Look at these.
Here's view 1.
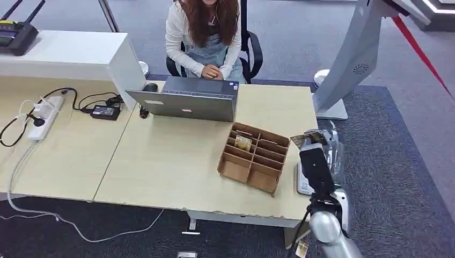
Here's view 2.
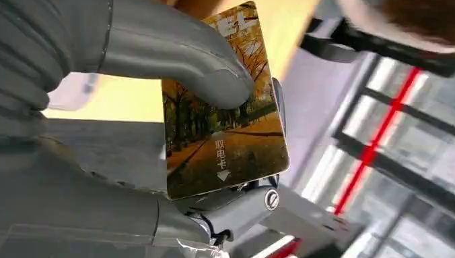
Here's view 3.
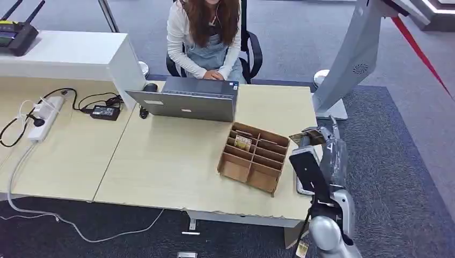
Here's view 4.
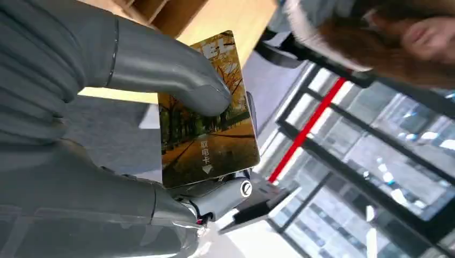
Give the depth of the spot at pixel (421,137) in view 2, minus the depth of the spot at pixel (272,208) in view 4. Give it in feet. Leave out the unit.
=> 5.6
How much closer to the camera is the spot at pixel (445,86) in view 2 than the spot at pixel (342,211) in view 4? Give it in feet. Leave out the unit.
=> 1.5
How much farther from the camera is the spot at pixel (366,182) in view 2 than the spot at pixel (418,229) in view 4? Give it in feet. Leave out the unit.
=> 1.8
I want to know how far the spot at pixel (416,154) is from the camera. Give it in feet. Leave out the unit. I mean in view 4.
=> 8.6
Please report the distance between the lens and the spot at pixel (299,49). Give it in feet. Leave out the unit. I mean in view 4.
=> 3.7
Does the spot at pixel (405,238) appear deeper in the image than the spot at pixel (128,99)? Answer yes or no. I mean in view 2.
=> Yes
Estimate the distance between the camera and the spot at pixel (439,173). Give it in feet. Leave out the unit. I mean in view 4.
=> 8.3
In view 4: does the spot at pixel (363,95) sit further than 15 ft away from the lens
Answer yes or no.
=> No
